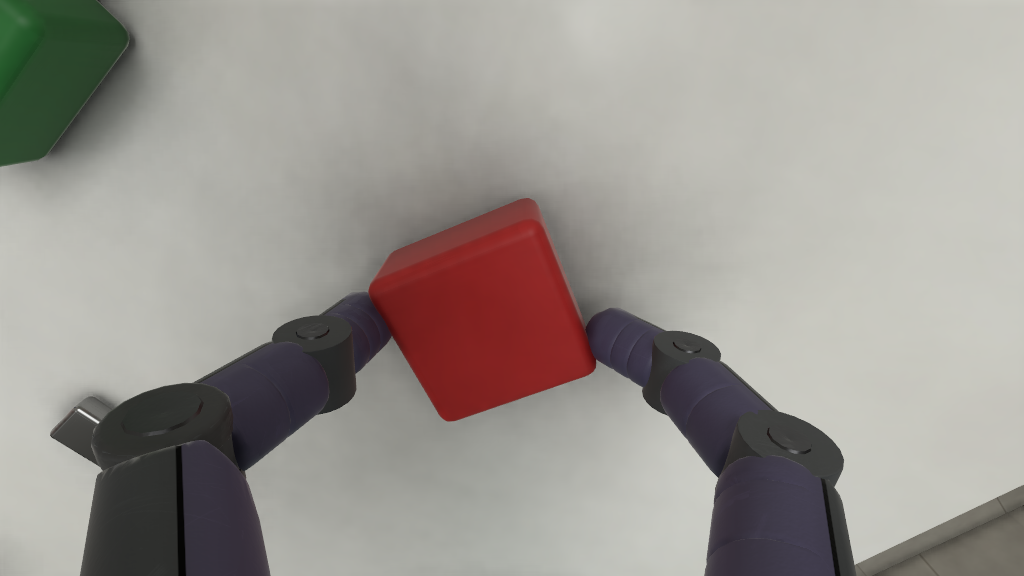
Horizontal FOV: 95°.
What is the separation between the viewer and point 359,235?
0.146 m

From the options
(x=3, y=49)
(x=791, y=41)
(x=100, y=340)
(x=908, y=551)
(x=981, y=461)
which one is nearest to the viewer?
(x=3, y=49)

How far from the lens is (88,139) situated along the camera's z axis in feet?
0.439

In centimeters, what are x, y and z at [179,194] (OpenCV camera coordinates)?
(-10.0, -2.8, 14.0)

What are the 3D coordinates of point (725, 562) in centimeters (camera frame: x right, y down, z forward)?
(3.0, 3.9, 6.6)

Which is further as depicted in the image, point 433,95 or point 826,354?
point 826,354

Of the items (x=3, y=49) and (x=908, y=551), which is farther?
(x=908, y=551)

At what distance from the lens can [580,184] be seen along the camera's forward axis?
0.461ft

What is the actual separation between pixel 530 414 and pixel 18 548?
22.9cm

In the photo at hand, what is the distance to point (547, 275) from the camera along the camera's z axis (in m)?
0.120

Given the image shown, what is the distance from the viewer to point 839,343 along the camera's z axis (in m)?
0.164

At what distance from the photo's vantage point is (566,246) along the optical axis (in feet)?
0.487

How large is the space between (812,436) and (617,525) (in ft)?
0.442

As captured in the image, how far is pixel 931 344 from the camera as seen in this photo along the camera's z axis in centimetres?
16.5

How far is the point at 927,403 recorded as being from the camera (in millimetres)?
175

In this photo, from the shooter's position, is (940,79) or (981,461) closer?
(940,79)

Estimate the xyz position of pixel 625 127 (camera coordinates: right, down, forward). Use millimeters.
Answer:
(32, -46, 134)

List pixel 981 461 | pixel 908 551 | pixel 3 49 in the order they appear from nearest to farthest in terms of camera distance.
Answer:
1. pixel 3 49
2. pixel 981 461
3. pixel 908 551

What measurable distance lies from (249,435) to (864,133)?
0.569 feet

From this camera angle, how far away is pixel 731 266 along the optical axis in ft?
0.498

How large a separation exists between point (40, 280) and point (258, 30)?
11.1cm

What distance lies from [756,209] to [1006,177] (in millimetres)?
74

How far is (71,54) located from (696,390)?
0.162m
